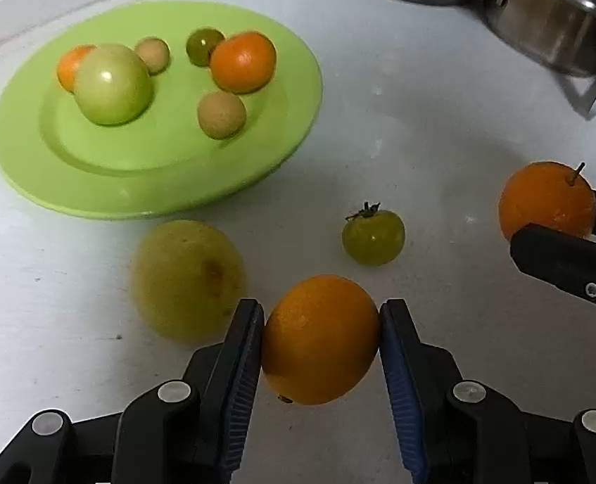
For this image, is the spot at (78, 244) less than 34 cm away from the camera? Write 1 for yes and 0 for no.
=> 1
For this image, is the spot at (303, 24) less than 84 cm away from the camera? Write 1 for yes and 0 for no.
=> 1
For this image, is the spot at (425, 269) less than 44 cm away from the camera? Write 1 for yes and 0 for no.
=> 1
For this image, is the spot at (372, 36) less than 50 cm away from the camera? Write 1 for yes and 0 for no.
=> 1
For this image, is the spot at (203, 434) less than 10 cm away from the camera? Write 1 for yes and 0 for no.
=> 1
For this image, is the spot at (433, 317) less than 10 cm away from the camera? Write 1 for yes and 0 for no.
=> 0
